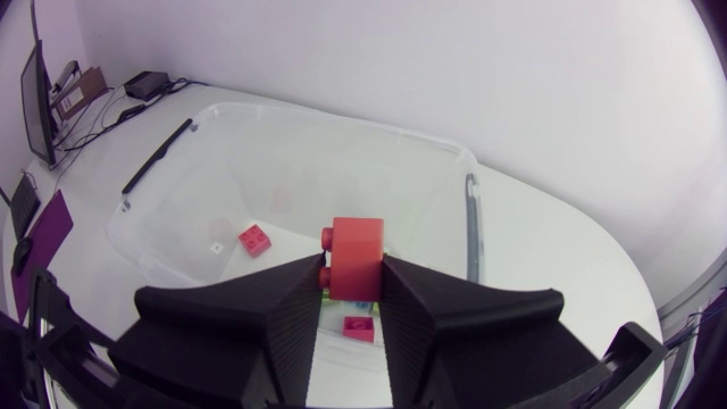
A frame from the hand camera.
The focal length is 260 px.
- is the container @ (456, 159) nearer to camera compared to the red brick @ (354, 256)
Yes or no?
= No.
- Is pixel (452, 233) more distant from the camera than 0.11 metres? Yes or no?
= Yes.
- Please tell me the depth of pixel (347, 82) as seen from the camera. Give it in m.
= 0.498
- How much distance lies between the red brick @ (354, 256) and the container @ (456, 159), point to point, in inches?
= 6.4
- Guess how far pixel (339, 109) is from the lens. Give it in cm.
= 55.4
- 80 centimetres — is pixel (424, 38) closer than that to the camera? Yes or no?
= Yes.
